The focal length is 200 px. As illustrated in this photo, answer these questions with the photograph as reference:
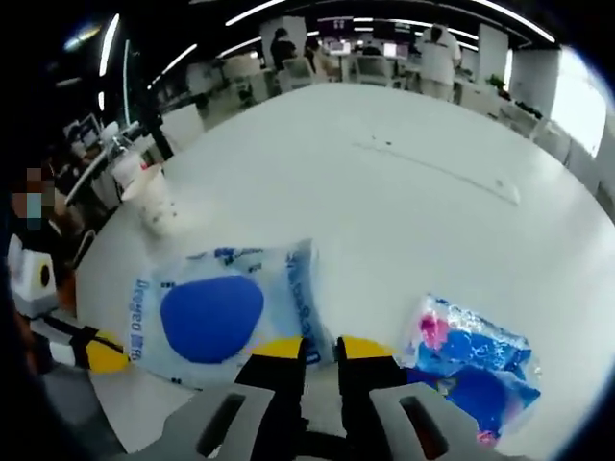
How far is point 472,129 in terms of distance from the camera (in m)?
0.357

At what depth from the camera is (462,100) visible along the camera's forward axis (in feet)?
5.337

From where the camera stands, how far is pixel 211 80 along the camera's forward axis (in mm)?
2835

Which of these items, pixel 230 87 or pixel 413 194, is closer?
pixel 413 194

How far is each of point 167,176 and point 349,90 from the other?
0.659 metres

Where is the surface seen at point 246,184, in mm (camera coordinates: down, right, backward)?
(-75, -96, -261)

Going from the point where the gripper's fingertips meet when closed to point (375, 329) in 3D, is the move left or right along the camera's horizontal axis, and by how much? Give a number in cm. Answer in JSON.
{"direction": "right", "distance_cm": 3.1}

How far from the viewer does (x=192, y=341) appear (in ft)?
0.418

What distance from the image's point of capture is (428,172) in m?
0.240

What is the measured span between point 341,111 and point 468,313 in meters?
0.474

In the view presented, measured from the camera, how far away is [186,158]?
1.230 feet

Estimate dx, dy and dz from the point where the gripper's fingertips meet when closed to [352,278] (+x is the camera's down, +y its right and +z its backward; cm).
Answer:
(-2.4, 1.7, -3.4)

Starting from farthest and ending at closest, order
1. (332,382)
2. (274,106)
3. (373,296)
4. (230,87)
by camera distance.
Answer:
(230,87)
(274,106)
(373,296)
(332,382)

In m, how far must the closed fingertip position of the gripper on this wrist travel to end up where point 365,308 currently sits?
0.031

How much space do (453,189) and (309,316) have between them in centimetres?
23.2

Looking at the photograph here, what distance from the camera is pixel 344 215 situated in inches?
8.08

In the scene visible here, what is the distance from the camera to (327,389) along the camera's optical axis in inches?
4.37

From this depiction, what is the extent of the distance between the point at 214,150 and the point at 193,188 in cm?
13.9

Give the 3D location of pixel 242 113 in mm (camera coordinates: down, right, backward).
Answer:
(-406, -239, -534)

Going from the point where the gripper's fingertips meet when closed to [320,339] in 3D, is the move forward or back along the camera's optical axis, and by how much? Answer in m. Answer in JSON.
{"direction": "back", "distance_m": 0.018}

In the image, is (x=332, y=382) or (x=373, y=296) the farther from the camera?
(x=373, y=296)

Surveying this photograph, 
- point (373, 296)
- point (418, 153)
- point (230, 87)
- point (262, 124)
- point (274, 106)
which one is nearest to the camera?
point (373, 296)

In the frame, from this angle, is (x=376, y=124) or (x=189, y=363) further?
(x=376, y=124)

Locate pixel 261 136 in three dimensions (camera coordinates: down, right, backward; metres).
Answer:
(-0.210, -0.112, -0.366)

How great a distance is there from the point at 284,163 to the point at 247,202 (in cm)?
8.9

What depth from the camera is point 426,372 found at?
0.082m

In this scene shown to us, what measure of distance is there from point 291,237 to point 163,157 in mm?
608
